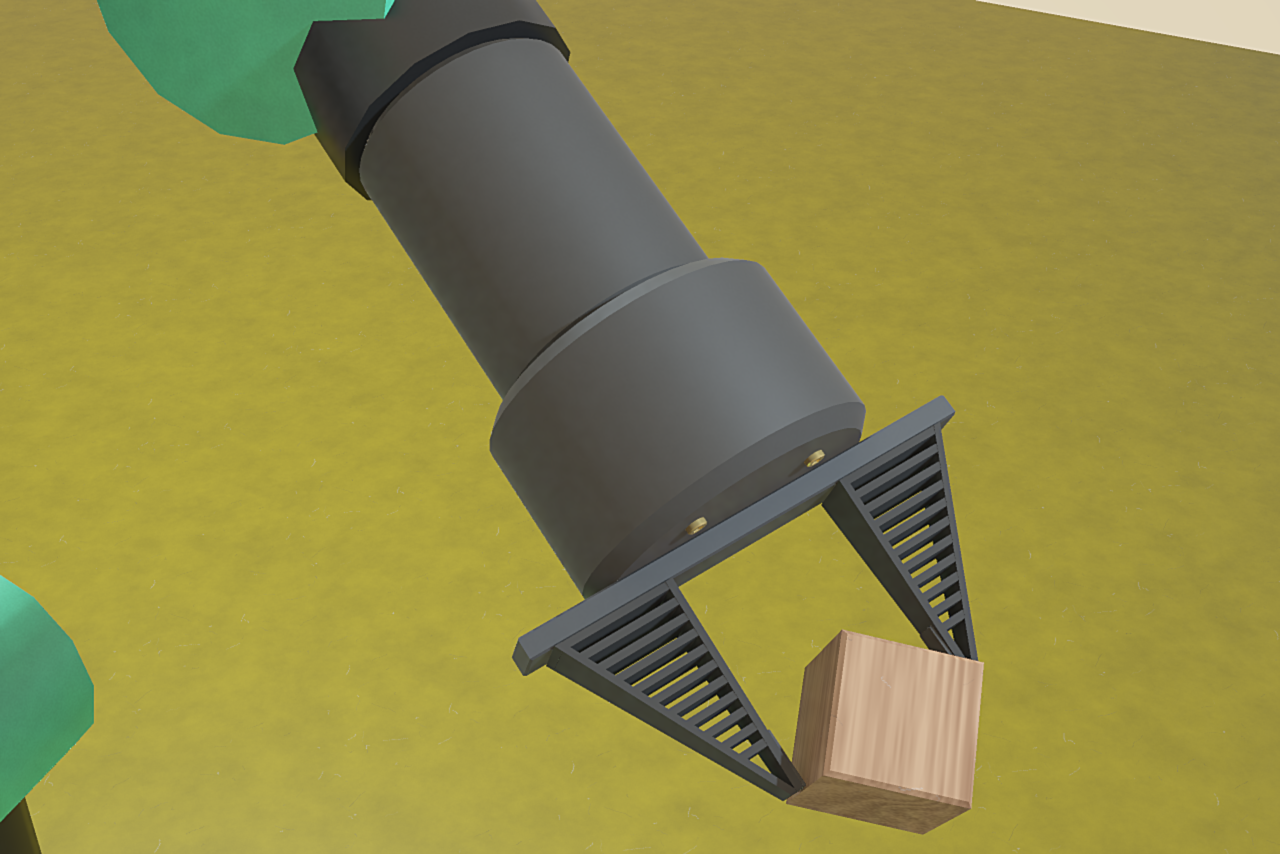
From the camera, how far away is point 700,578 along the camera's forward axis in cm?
236.1

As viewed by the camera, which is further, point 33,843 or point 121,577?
point 121,577

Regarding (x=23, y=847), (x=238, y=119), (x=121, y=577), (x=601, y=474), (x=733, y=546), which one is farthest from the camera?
(x=121, y=577)

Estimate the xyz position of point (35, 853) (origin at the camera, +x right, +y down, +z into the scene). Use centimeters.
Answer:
(-21.8, 15.4, 56.9)

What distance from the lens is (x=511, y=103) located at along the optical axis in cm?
37.9

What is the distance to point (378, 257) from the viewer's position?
3217 mm

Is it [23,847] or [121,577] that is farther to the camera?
[121,577]

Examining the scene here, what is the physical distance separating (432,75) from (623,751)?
1.756 m

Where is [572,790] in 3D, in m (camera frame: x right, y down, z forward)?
(-0.086, 0.462, 2.004)

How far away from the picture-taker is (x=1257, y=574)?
7.810 ft

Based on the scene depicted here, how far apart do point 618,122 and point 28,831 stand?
3375 mm

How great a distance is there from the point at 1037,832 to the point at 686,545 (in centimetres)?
172.5

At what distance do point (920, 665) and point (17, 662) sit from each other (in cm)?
32.2

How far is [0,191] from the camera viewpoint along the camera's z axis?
346.3 cm

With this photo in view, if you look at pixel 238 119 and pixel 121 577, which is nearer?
pixel 238 119

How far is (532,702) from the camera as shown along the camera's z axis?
2.137 metres

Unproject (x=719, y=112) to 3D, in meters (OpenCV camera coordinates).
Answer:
(0.195, -0.773, 3.872)

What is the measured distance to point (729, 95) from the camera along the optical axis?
3.966 m

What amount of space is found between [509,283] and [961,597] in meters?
0.130

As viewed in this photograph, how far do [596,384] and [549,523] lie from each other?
0.038m

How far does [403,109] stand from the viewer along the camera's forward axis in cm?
38.3

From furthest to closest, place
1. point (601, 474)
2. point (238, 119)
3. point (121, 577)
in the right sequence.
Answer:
1. point (121, 577)
2. point (238, 119)
3. point (601, 474)

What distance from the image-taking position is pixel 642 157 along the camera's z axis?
3.644m
